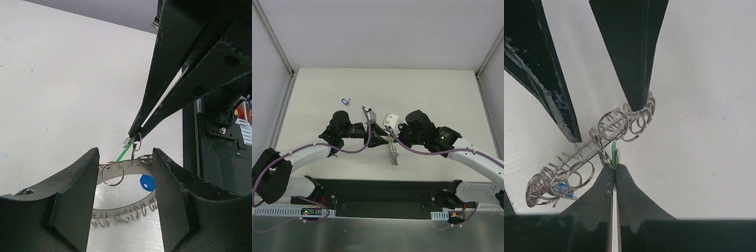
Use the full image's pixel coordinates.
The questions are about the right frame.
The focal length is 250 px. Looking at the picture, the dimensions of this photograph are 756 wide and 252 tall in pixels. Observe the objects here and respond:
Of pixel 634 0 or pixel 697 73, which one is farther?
pixel 697 73

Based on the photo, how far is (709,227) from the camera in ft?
0.108

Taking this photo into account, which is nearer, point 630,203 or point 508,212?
point 630,203

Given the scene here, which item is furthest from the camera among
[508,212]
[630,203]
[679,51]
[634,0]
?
[679,51]

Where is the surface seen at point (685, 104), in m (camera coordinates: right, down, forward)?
(0.074, -0.029, 0.346)

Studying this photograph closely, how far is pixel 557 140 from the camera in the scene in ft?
1.016

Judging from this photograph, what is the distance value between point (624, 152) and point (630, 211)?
247mm

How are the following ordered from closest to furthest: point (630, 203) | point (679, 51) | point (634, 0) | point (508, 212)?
point (630, 203)
point (634, 0)
point (508, 212)
point (679, 51)

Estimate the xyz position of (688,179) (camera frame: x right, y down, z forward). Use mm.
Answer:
(80, 73, 344)

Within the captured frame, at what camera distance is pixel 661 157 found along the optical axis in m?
0.337

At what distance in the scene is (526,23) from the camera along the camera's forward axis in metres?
0.083

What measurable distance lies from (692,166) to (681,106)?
0.084 m

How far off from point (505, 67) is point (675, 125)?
25.3 cm

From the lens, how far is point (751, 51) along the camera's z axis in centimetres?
36.8

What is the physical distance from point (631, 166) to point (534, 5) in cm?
26.6

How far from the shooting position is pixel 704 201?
348mm

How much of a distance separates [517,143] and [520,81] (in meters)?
0.196

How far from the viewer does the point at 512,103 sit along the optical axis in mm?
300

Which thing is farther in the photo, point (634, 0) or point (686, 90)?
point (686, 90)

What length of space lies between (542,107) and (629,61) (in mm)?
204

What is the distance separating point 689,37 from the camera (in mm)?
349

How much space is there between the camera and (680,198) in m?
0.341

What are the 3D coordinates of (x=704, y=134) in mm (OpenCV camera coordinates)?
(101, 12, 350)
